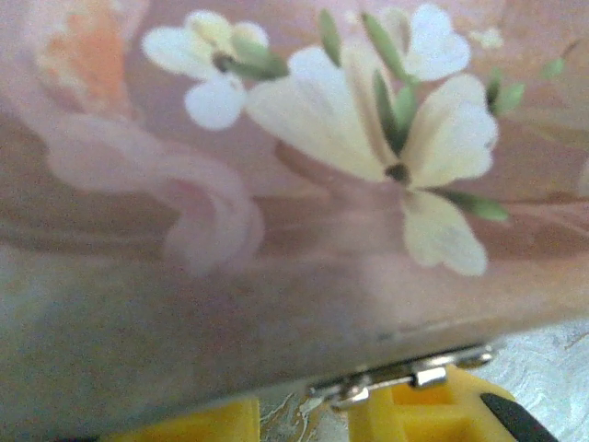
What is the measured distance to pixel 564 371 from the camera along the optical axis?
12.9cm

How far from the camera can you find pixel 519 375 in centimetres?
12.5

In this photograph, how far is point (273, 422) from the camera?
0.103 metres

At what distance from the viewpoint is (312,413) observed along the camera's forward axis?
0.106 metres

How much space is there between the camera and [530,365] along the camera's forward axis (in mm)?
127

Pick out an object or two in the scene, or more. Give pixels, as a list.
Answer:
- metal clasp (405, 376)

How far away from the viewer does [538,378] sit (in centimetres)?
12.6

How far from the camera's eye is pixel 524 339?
12.9cm

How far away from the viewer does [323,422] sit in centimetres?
10.6

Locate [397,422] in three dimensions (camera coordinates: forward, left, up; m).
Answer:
(0.057, -0.016, -0.032)

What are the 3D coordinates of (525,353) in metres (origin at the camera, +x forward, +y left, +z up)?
(0.127, -0.081, -0.047)

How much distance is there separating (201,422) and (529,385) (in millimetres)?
119
